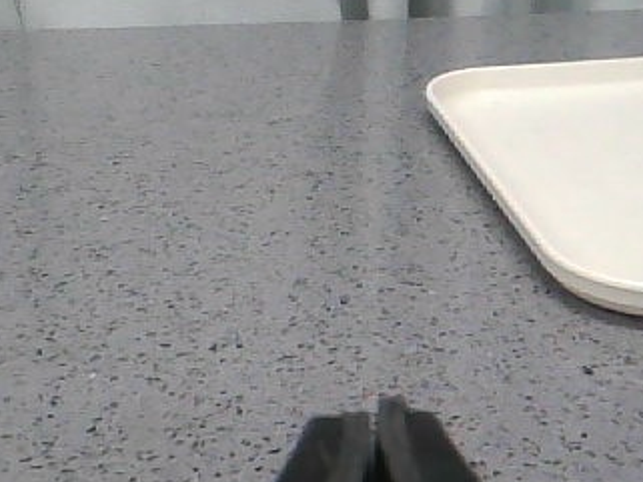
Input: Estimate how far from the lens the spot at pixel (x=403, y=241) is. I need it in mm.
Output: The camera's distance to the spot at pixel (x=403, y=241) comes out to 330mm.
Input: How far away from the viewer does the spot at pixel (x=509, y=163) sit, in mm?
Output: The depth of the spot at pixel (x=509, y=163) is 388mm.
Input: In three-dimensional space, how far apart are the spot at pixel (x=243, y=41) and the spot at pixel (x=423, y=383), in mm?
Output: The 3D distance between the spot at pixel (x=243, y=41) and the spot at pixel (x=423, y=383) comes to 350mm.
Input: What distance is there between the spot at pixel (x=469, y=451) and the spot at pixel (x=47, y=393), in mm?
Output: The spot at pixel (x=469, y=451) and the spot at pixel (x=47, y=393) sit about 109mm from each other.
